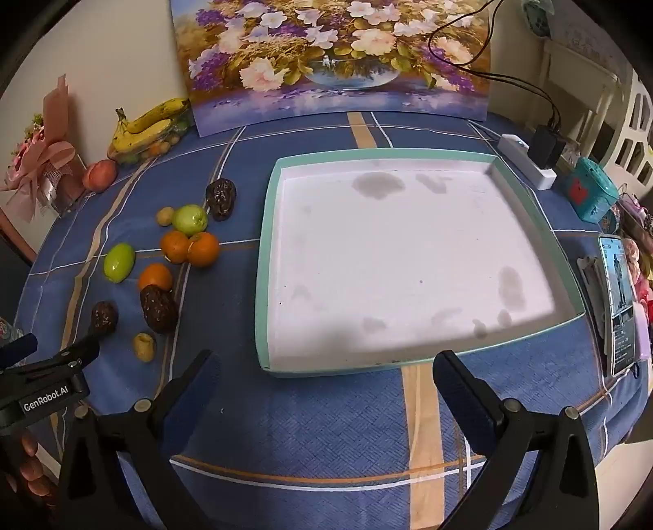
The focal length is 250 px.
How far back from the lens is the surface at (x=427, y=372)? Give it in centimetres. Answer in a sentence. The surface at (x=427, y=372) has a depth from the camera of 16.5 centimeters.
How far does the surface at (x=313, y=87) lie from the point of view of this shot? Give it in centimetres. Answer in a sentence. From the lens, the surface at (x=313, y=87) is about 34.3 centimeters away.
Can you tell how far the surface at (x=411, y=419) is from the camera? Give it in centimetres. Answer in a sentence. Seen from the camera, the surface at (x=411, y=419) lies at a depth of 14.9 centimeters.
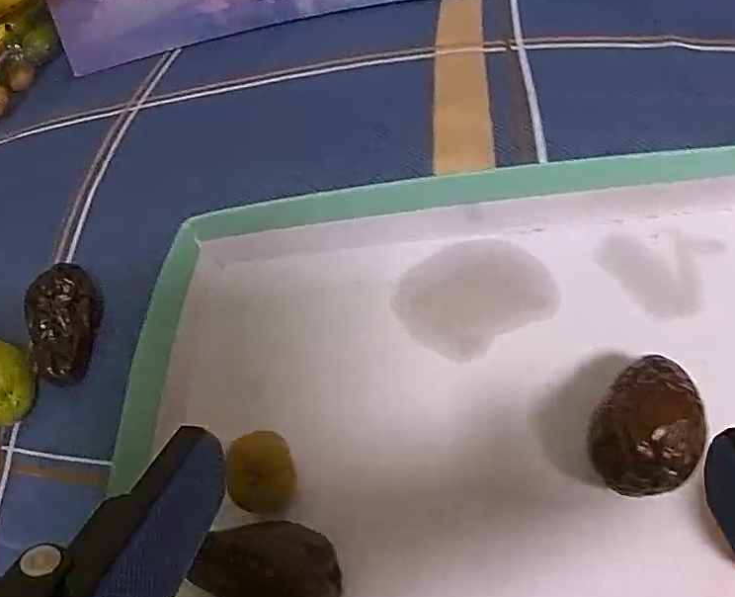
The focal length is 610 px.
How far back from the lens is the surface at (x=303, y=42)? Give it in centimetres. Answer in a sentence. The surface at (x=303, y=42) has a depth from the camera of 35.1 centimeters.
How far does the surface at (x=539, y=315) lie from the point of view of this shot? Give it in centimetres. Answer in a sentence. From the lens, the surface at (x=539, y=315) is about 20.6 centimeters away.
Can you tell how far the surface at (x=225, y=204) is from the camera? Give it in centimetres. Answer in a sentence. Seen from the camera, the surface at (x=225, y=204) lies at a depth of 27.7 centimeters.
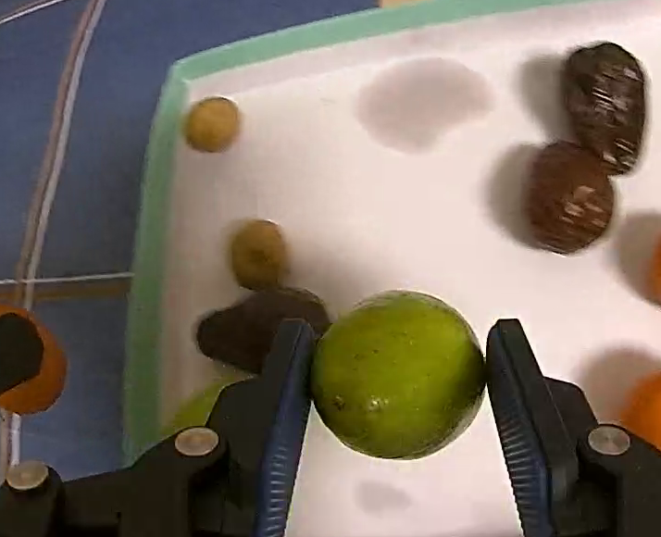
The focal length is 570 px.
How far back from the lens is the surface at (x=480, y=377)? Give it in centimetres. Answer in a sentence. The surface at (x=480, y=377) has a depth from the camera of 11.4 centimeters.
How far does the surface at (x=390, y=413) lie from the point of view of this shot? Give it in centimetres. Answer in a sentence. From the lens, the surface at (x=390, y=413) is about 10.5 centimeters away.
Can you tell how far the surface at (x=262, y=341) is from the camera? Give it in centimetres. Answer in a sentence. Seen from the camera, the surface at (x=262, y=341) lies at a depth of 18.9 centimeters.
